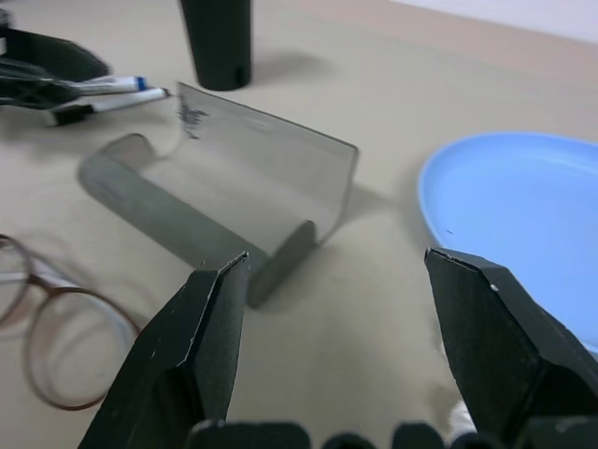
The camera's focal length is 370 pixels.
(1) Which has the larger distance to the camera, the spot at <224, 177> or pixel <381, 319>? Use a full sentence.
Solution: Looking at the spot at <224, 177> and pixel <381, 319>, the one further back is the spot at <224, 177>.
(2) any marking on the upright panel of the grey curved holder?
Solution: Yes, there's a small dark printed design near its top left corner.
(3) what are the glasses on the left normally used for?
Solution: They're worn over the eyes to help someone see more clearly.
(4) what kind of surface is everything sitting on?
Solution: a plain beige tabletop
